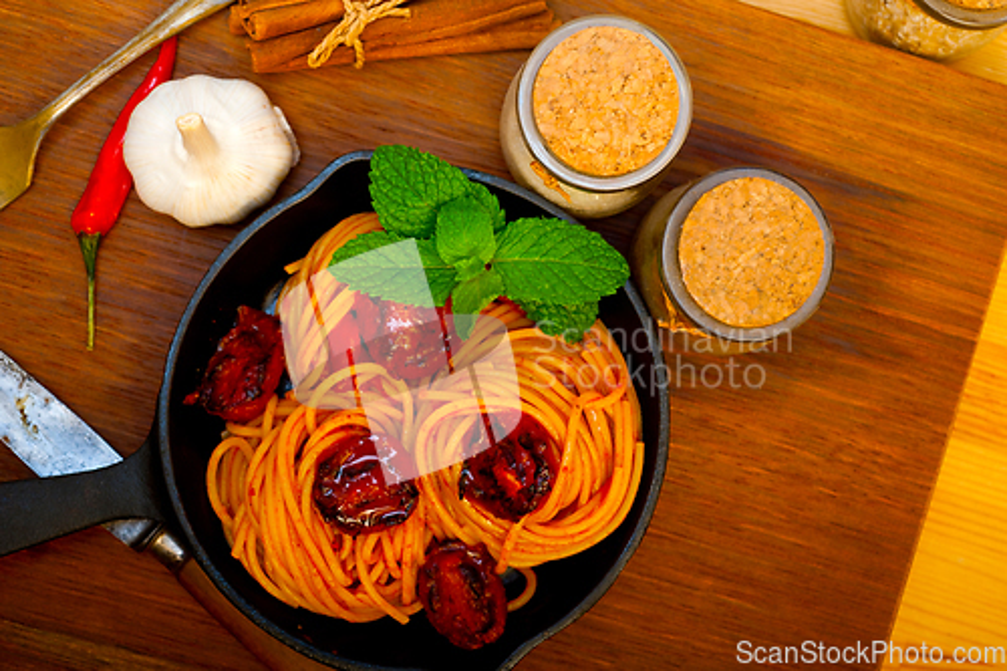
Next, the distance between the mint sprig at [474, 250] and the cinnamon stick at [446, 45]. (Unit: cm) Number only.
8.9
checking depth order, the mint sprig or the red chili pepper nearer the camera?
mint sprig
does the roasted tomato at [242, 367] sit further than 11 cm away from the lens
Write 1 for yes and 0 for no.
1
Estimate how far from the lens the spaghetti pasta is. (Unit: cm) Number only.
26.5
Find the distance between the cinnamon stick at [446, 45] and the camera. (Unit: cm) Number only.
29.4
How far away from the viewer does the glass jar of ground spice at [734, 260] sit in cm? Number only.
26.2
